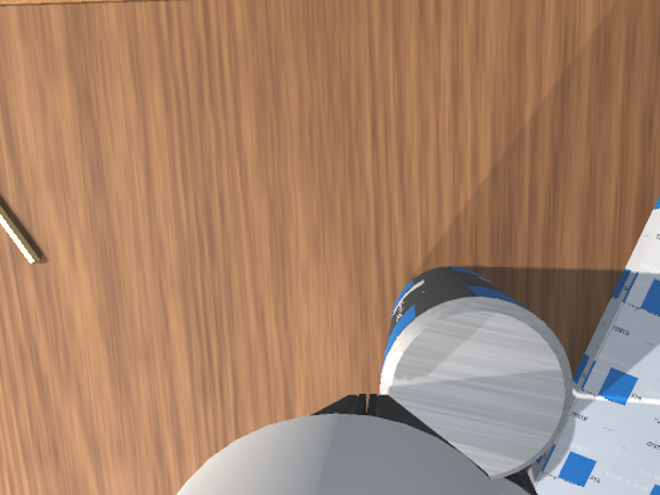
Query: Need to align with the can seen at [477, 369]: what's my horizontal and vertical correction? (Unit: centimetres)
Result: 3.6 right / 1.2 up
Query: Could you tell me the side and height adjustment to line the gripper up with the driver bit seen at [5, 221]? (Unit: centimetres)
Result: 21.3 left / 5.9 up
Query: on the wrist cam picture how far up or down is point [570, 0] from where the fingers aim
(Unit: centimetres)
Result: 17.4 up
